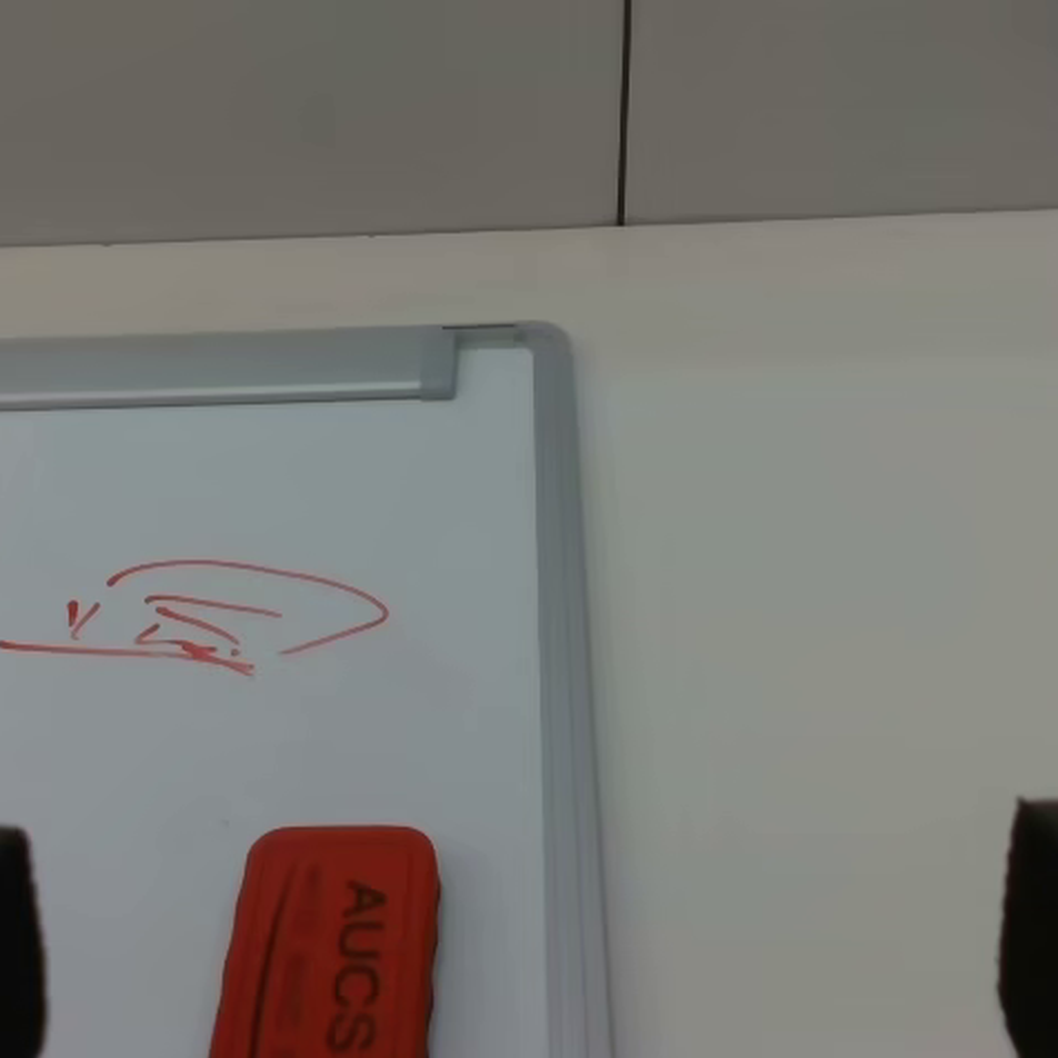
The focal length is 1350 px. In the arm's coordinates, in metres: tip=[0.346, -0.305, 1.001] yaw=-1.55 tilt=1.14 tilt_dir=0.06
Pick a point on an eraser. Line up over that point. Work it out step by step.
Eraser: pixel (325, 959)
Going straight down, the gripper lands: below the picture
Error right in the picture ≈ -0.056 m
Error up in the picture ≈ 0.112 m
Picture right, in the arm's axes = (cos(yaw), sin(yaw)) = (cos(-1.55), sin(-1.55)) = (0.021, -1.000)
Picture up, in the arm's axes = (-sin(yaw), cos(yaw)) = (1.000, 0.021)
Move = error right * picture right + error up * picture up = -0.056 * (0.021, -1.000) + 0.112 * (1.000, 0.021) = (0.111, 0.058) m
Goal = tip + move = (0.346, -0.305) + (0.111, 0.058) = (0.457, -0.247) m
Distance to move = sqrt(0.111^2 + 0.058^2) = 0.125 m
Lined up before moving (within 0.02 m)? 0.125 >= 0.02, so no
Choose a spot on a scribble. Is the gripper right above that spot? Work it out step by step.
Scribble: pixel (192, 623)
Going straight down, the gripper lands: below the picture
Error right in the picture ≈ -0.114 m
Error up in the picture ≈ 0.245 m
Picture right, in the arm's axes = (cos(yaw), sin(yaw)) = (cos(-1.55), sin(-1.55)) = (0.021, -1.000)
Picture up, in the arm's axes = (-sin(yaw), cos(yaw)) = (1.000, 0.021)
Move = error right * picture right + error up * picture up = -0.114 * (0.021, -1.000) + 0.245 * (1.000, 0.021) = (0.243, 0.119) m
Goal = tip + move = (0.346, -0.305) + (0.243, 0.119) = (0.589, -0.186) m
Distance to move = sqrt(0.243^2 + 0.119^2) = 0.271 m
Lined up (within 0.02 m)? 0.271 >= 0.02, so no
